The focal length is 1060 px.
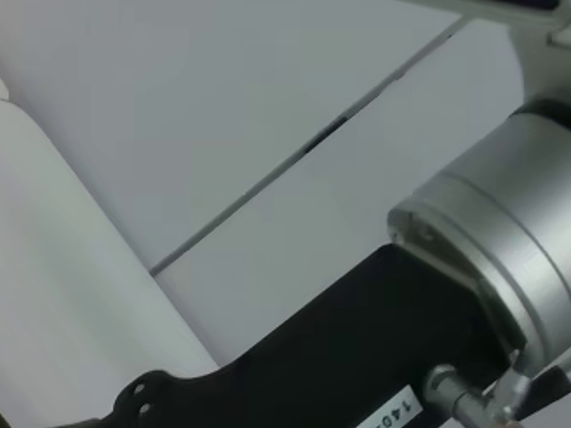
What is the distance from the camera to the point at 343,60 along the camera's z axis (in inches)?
31.81

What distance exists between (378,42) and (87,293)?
29.2 cm

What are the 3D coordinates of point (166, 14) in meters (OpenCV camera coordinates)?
(-0.095, -0.158, 0.840)

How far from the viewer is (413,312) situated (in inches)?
11.01

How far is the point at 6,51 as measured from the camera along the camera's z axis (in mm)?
869

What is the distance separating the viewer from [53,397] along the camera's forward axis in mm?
542

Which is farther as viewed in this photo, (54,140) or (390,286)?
(54,140)

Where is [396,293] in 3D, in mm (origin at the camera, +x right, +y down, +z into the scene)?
(30, 21, 285)

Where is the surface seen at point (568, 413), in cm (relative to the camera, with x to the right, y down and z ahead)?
(20.3, 14.4, 77.7)

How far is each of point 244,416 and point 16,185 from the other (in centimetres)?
48.6

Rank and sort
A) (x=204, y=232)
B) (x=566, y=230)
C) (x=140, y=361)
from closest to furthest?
(x=566, y=230) < (x=140, y=361) < (x=204, y=232)

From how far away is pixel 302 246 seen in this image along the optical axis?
2.675 ft

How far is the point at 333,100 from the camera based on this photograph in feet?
2.658

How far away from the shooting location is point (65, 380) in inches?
22.36

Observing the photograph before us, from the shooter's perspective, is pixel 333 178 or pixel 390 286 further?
pixel 333 178

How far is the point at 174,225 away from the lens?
837 millimetres

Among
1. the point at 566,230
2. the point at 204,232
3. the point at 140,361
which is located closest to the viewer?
the point at 566,230

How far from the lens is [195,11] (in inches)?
32.84

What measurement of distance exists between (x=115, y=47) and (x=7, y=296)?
0.326 meters

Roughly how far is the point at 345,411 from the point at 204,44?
0.600 m

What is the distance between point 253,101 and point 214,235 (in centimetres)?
10.9

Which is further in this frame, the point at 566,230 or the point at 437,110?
the point at 437,110

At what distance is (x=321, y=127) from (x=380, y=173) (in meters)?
0.057
